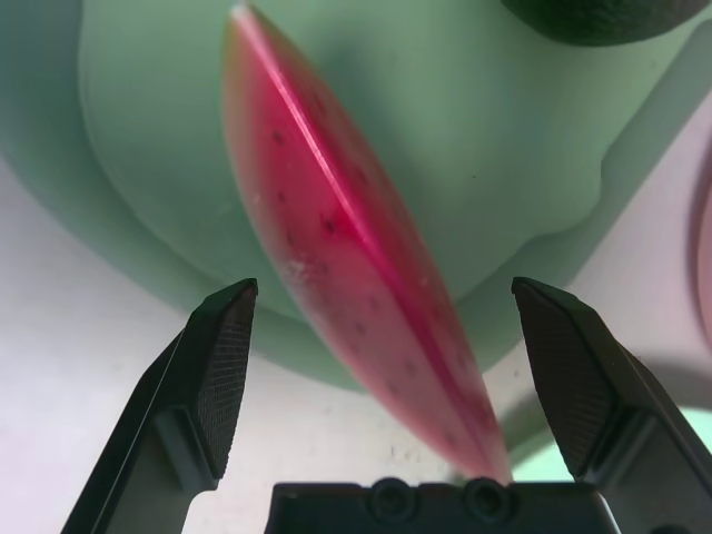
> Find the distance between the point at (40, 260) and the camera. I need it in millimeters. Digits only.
139
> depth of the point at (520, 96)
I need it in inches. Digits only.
5.9
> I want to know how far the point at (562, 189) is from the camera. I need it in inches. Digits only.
6.3
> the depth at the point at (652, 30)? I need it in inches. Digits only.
4.8
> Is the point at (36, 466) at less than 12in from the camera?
yes
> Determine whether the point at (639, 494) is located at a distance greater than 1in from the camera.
yes
